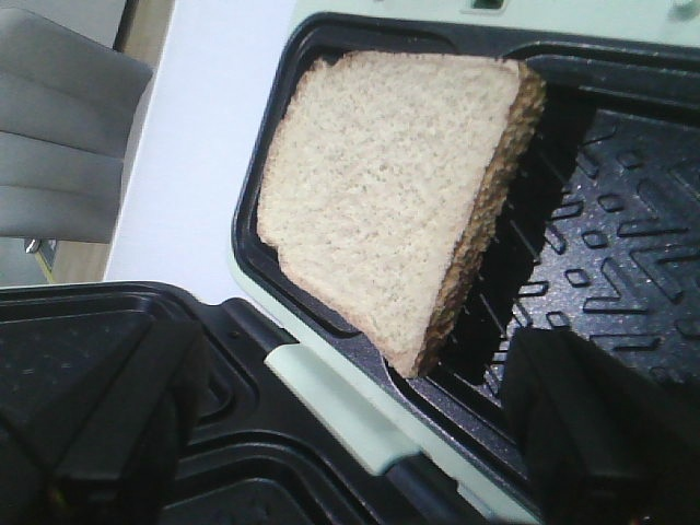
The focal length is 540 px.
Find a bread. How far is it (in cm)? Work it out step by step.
Position in the image: (397, 147)
Endpoints: (334, 308), (434, 55)
Size in pixels = √((434 − 334)² + (308 − 55)²) = 272 px
True size ≈ 10.2 cm
Distance = focal length × true size / size in pixels = 540 × 10.2 / 272 = 20.2 cm
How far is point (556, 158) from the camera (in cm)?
17.2
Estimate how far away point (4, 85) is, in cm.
119.9
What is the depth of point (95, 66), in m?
1.243
